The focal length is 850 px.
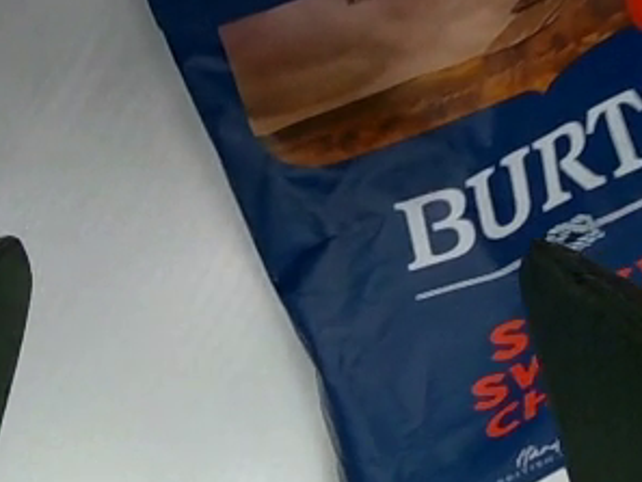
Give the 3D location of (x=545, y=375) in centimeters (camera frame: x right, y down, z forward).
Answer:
(3.7, 2.2, 14.3)

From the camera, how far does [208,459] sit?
0.22m

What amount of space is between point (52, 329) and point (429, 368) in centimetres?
8.6

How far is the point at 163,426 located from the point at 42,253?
0.06 meters

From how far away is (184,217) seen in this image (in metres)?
0.18

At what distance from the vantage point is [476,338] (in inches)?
7.85

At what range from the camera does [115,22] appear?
6.18 inches

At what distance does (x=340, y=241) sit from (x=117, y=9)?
0.06 meters

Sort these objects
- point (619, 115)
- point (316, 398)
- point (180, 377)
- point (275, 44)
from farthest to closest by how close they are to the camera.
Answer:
point (316, 398) > point (180, 377) > point (619, 115) > point (275, 44)

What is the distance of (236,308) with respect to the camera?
0.20 metres

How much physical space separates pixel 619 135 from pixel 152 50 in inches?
4.08

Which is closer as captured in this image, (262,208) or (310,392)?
(262,208)

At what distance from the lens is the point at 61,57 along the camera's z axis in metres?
0.16

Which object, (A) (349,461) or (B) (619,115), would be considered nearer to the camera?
(B) (619,115)

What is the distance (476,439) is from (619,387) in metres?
0.12

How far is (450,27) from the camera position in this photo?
161mm

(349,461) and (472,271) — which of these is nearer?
(472,271)

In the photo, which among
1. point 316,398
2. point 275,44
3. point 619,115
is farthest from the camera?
point 316,398

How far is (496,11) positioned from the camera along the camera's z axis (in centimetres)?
16.3

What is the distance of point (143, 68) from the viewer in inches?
6.44

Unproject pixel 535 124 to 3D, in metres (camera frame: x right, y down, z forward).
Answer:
(0.045, -0.025, 0.178)

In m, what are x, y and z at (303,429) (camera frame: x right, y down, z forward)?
(-0.005, 0.050, 0.232)

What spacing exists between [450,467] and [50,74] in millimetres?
145
